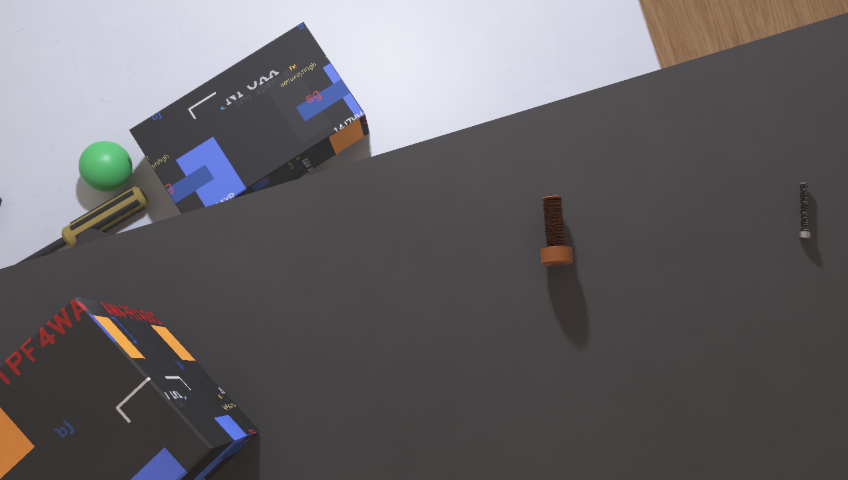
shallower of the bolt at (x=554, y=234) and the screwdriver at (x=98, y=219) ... bolt
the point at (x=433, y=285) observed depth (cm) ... 36.1
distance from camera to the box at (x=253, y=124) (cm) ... 71.8
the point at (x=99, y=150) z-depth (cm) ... 73.5
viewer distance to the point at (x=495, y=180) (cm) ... 36.7
